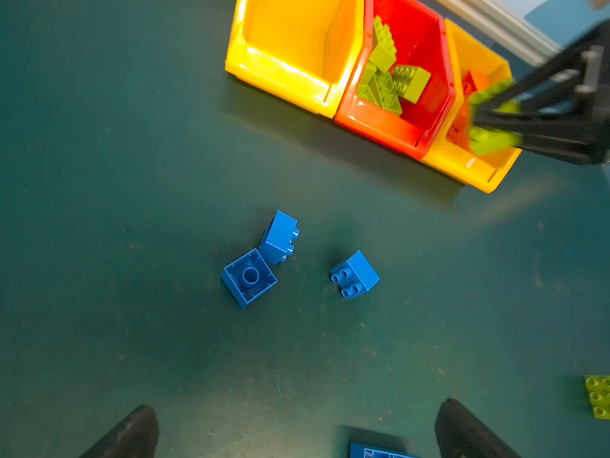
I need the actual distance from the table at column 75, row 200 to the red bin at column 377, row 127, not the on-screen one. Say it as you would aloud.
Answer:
Thirty centimetres.
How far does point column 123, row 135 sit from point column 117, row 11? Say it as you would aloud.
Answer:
Fourteen centimetres.
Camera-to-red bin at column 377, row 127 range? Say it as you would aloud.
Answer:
Thirty-three centimetres.
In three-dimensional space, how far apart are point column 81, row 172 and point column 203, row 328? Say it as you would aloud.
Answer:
Fifteen centimetres.
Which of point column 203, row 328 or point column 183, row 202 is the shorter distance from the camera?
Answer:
Point column 203, row 328.
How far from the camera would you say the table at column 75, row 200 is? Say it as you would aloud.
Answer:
Twenty centimetres.
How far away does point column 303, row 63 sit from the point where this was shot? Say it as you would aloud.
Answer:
Thirty-six centimetres.
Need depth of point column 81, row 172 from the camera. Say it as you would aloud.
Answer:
Twenty-one centimetres.
